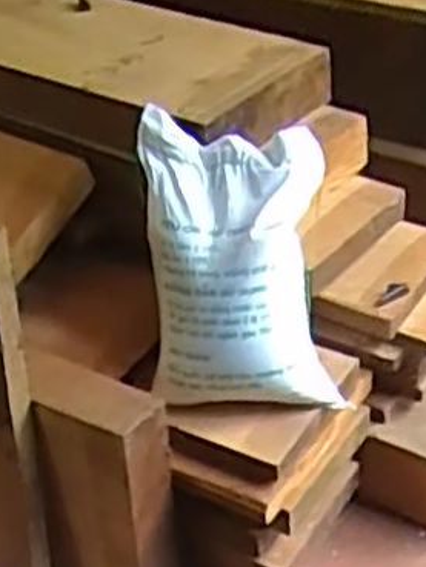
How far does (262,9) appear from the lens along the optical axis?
2215mm

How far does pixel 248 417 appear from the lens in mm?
1736

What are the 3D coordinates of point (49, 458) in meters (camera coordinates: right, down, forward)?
(-0.269, 0.290, 1.732)

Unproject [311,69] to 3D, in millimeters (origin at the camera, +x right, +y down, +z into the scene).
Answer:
(184, -394, 2012)

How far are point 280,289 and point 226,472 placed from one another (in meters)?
0.31

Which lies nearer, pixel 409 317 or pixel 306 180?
pixel 306 180

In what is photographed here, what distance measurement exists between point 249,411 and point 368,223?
42.3 centimetres

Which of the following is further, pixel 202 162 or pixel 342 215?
pixel 342 215

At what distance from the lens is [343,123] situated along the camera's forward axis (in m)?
1.96

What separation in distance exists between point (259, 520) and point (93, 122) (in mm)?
794

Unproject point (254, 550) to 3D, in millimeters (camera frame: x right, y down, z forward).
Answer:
(72, 469, 1810)

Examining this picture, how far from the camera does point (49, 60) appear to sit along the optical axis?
216.3cm

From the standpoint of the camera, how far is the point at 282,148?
1.71 metres

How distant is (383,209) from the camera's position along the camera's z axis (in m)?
1.95

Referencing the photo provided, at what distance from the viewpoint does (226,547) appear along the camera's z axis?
1841mm

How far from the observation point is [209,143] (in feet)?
5.69

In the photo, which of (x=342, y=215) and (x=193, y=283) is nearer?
(x=193, y=283)

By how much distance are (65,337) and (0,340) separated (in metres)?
0.30

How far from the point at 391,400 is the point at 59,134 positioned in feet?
2.67

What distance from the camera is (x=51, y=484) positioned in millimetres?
1774

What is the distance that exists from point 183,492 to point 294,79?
77.1 centimetres
